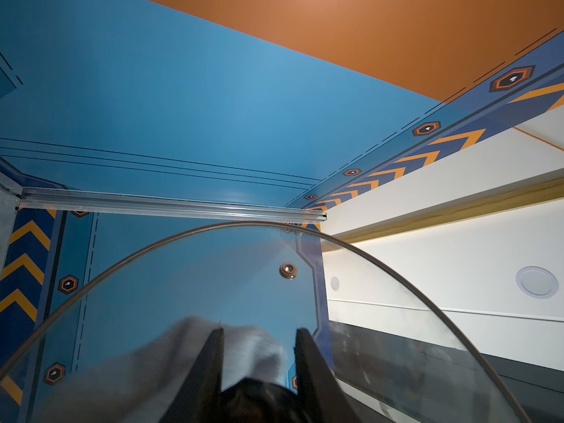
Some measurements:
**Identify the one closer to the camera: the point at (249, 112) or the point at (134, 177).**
Closer: the point at (249, 112)

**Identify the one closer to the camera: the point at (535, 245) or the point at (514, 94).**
Closer: the point at (514, 94)

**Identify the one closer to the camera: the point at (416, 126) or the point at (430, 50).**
Closer: the point at (430, 50)

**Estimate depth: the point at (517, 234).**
Close to 140.3 cm.

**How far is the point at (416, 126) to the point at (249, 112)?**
About 31.4 cm.

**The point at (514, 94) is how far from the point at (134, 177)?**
Approximately 76.4 cm.

